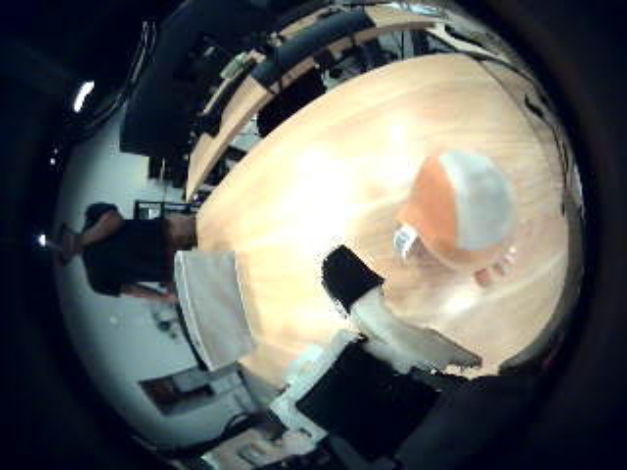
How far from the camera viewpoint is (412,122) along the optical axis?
0.16m

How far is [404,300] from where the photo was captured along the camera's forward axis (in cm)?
17.2

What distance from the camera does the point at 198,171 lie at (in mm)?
512

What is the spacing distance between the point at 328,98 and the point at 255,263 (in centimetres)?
41.6

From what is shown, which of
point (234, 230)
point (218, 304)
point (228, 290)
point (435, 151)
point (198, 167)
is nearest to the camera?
point (435, 151)

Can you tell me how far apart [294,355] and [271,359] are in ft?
0.41

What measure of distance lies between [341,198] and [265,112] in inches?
35.07

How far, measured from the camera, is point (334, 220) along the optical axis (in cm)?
23.6

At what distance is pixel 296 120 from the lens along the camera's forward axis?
0.28 metres

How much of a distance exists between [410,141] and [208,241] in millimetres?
748

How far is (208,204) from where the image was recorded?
1.884ft

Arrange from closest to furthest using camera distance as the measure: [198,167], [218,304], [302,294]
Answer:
1. [302,294]
2. [218,304]
3. [198,167]

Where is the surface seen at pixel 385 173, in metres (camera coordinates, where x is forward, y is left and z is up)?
(0.190, -0.102, 0.083)

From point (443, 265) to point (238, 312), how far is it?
47.8 centimetres

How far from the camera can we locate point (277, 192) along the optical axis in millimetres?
313

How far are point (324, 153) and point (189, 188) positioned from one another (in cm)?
77.8

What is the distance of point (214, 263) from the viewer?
1.150ft

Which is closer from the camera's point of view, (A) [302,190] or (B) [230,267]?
(A) [302,190]

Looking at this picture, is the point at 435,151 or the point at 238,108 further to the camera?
the point at 238,108

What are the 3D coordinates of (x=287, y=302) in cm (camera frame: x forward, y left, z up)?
(29.5, 5.6, -15.3)

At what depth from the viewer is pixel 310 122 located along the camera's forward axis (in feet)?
0.86

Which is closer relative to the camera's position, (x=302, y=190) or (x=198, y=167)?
(x=302, y=190)

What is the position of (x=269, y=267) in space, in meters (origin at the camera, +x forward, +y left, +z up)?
(0.326, 0.101, -0.083)
